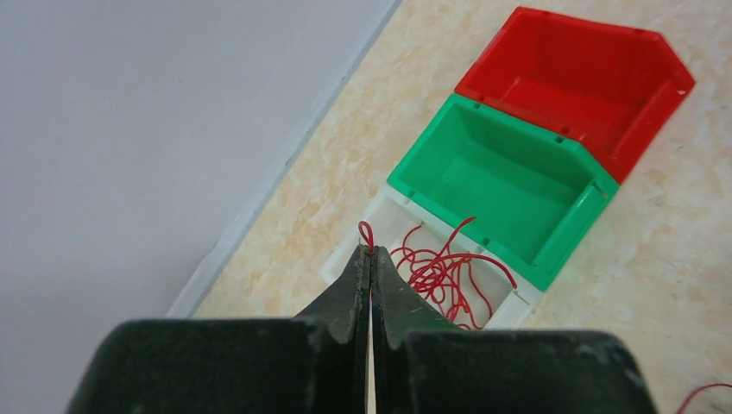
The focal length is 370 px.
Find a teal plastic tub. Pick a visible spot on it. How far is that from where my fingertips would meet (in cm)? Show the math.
Where the fingertips would meet: at (372, 255), depth ~ 14.9 cm
Teal plastic tub: at (491, 168), depth ~ 42.9 cm
Forward = object depth - fingertip depth = 42.9 - 14.9 = 28.0 cm
Right of the fingertips ~ 13.7 cm
Down from the fingertips ~ -6.4 cm
Distance = sqrt(forward**2 + right**2 + down**2) = sqrt(28.0**2 + 13.7**2 + (-6.4)**2) = 31.8 cm
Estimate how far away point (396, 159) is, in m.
0.50
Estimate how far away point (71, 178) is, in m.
0.41
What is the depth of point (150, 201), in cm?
48.1
